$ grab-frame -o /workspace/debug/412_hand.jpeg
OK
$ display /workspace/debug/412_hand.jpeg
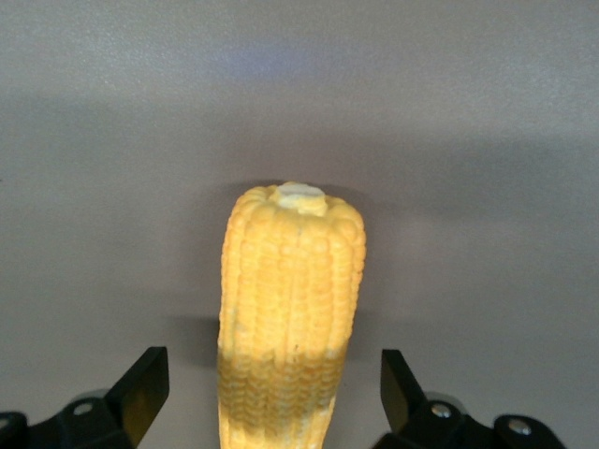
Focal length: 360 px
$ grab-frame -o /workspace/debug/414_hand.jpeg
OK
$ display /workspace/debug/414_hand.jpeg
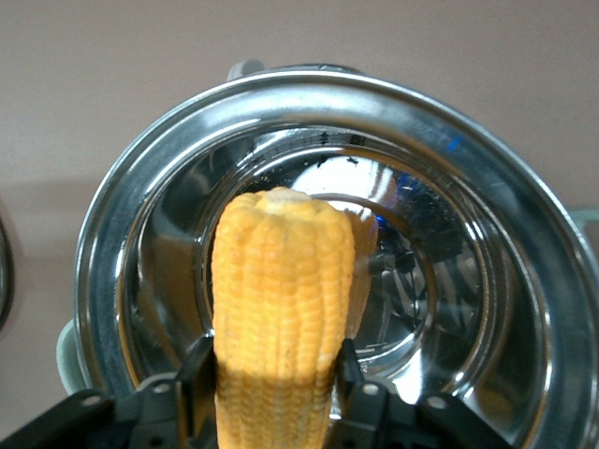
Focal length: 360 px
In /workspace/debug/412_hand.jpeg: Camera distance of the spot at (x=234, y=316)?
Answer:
Estimated at 0.123 metres.
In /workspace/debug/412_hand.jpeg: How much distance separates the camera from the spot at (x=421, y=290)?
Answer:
Approximately 0.160 metres.
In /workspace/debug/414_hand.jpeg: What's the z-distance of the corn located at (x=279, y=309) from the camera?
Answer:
The depth is 0.116 metres.
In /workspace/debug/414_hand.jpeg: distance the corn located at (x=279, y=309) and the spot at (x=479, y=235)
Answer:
Around 0.108 metres.
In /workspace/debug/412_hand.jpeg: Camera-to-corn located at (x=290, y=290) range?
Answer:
Approximately 0.115 metres.
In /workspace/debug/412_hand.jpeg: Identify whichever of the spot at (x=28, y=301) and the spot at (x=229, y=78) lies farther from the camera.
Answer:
That would be the spot at (x=28, y=301).
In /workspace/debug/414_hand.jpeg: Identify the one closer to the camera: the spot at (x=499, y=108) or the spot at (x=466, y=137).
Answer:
The spot at (x=466, y=137) is closest.
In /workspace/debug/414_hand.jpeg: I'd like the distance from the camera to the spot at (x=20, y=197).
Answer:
Approximately 0.367 metres.
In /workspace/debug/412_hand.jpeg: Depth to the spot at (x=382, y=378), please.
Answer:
Estimated at 0.144 metres.
